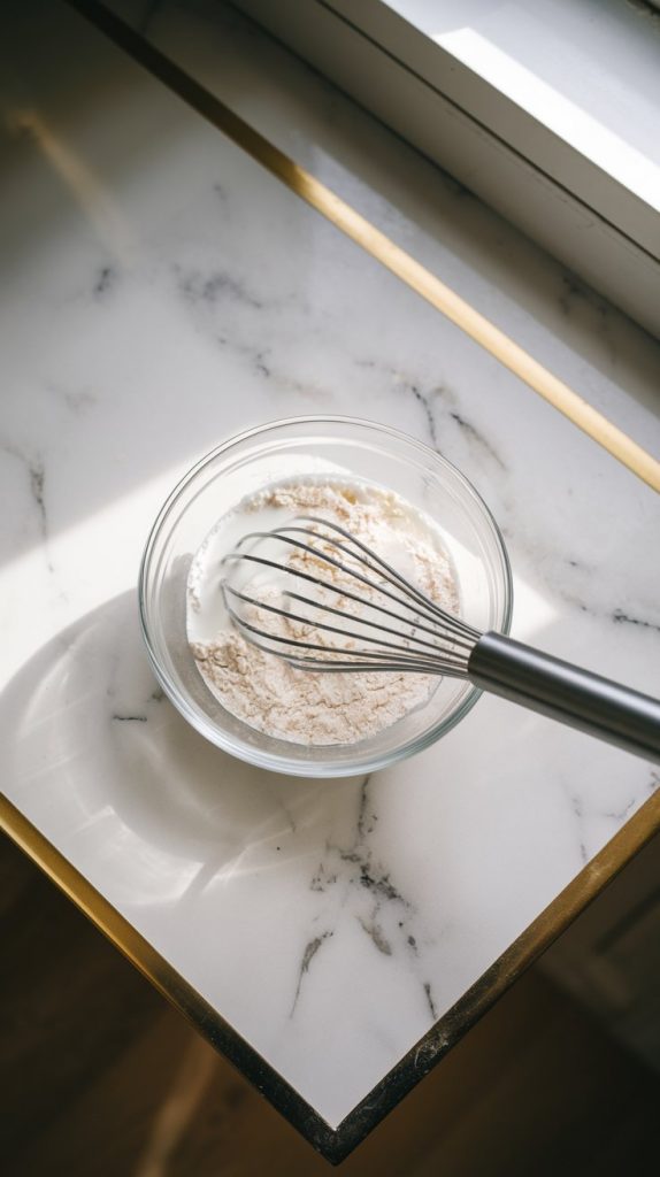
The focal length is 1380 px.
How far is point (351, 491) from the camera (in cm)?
81.3
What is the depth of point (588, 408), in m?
0.864
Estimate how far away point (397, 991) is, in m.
0.751
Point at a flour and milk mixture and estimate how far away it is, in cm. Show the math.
Pixel: (271, 675)
Opposite edges: (262, 731), (370, 484)
Apparent size = √((370 - 262)² + (731 - 484)²) = 270 px
Real size ≈ 15.1 cm
Depth = focal length · real size / apparent size = 1380 · 15.1 / 270 = 77.2 cm
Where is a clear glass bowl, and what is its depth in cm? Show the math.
Pixel: (285, 462)
Opposite edges: (154, 668), (475, 491)
Apparent size = √((475 - 154)² + (668 - 491)²) = 367 px
Real size ≈ 21.4 cm
Depth = focal length · real size / apparent size = 1380 · 21.4 / 367 = 80.5 cm
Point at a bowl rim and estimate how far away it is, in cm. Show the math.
Pixel: (268, 755)
Opposite edges: (286, 774), (350, 417)
Apparent size = √((350 - 286)² + (774 - 417)²) = 363 px
Real size ≈ 19.7 cm
Depth = focal length · real size / apparent size = 1380 · 19.7 / 363 = 74.9 cm
